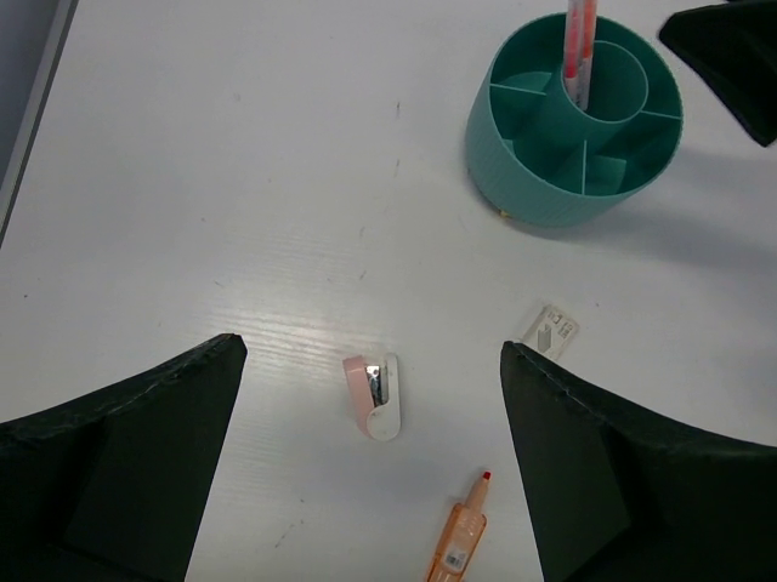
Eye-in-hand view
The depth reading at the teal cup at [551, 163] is 37.8cm.
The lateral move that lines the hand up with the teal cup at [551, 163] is 13.4cm right.
